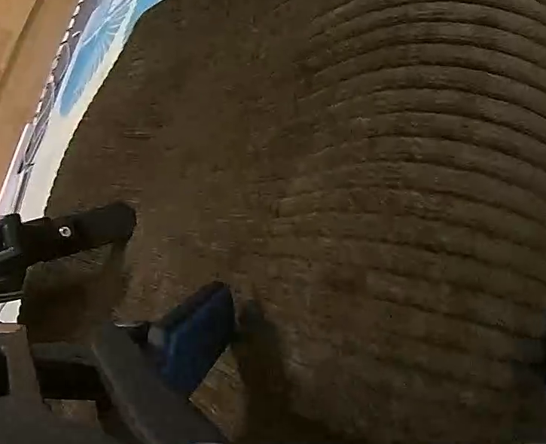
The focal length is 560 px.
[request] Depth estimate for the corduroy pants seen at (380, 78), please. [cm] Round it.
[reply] 13 centimeters.
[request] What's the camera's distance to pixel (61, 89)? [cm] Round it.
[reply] 96 centimeters.
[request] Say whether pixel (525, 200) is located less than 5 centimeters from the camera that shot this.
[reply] No.
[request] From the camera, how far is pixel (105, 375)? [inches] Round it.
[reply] 3 inches.
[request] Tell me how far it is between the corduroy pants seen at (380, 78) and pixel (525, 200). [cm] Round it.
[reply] 4 centimeters.
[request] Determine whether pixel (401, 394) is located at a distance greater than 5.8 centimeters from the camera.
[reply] Yes.
